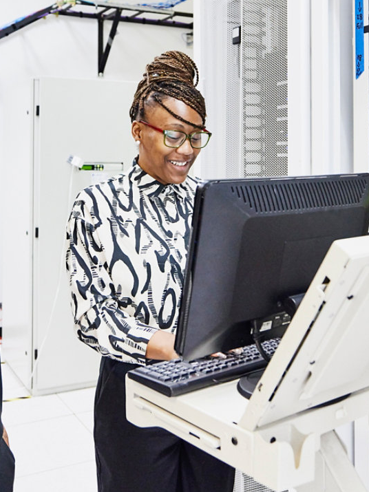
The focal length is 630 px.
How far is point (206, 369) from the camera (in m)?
1.021
